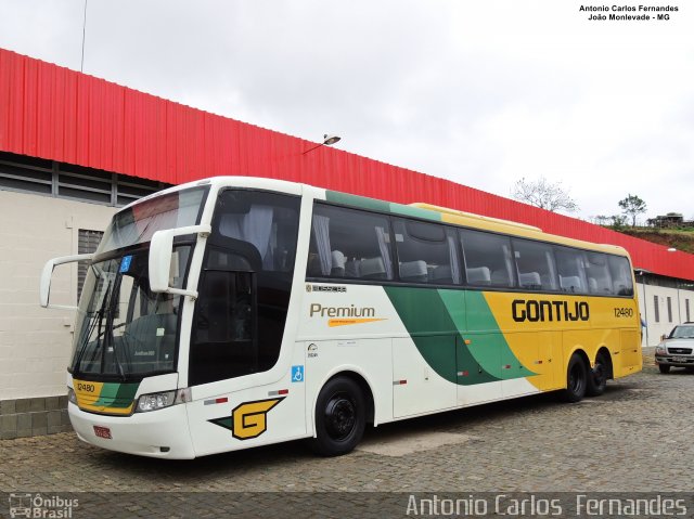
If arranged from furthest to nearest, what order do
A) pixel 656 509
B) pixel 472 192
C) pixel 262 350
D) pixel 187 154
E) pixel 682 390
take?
pixel 472 192
pixel 682 390
pixel 187 154
pixel 262 350
pixel 656 509

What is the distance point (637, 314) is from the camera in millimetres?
15648

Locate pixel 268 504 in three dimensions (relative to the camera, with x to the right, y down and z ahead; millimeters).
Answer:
(-739, 2304, 5602)

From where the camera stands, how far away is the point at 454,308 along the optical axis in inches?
379

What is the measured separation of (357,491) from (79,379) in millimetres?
3418

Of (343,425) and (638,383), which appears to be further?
(638,383)

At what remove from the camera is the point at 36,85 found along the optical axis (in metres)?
8.99

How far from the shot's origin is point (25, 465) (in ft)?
23.7

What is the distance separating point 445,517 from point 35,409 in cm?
665

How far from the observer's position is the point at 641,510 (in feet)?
17.2

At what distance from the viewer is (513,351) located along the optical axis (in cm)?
1095

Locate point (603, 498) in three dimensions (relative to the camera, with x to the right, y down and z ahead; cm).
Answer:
(241, 226, 561)

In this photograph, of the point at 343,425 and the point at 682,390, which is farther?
the point at 682,390

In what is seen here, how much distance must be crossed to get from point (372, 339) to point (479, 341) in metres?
2.72

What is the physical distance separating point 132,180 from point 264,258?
4.77 meters

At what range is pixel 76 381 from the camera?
6.92 metres

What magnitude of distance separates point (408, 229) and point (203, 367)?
4084 millimetres

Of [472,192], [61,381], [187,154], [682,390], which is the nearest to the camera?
[61,381]

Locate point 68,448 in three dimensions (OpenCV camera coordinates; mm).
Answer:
(-3825, 2595, 8195)

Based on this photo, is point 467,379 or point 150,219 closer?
point 150,219

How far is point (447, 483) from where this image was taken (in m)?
6.23

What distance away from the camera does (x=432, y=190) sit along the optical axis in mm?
16875

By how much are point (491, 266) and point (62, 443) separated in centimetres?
743
